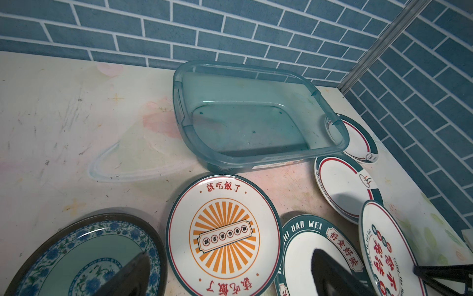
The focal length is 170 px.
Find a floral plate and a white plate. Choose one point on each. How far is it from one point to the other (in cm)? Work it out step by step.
Floral plate: at (84, 254), depth ≈ 20.9 cm
White plate: at (224, 255), depth ≈ 25.2 cm
Gap across the image ≈ 17.8 cm
Depth gap = 25.2 - 20.9 = 4.3 cm
Straight-line distance = sqrt(gap across the image^2 + depth gap^2) = sqrt(17.8^2 + 4.3^2) = 18.3 cm
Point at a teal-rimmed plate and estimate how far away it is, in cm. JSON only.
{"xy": [309, 232], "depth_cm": 30.6}
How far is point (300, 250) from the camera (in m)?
0.292
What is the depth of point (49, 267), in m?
0.192
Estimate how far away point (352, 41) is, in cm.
57.3
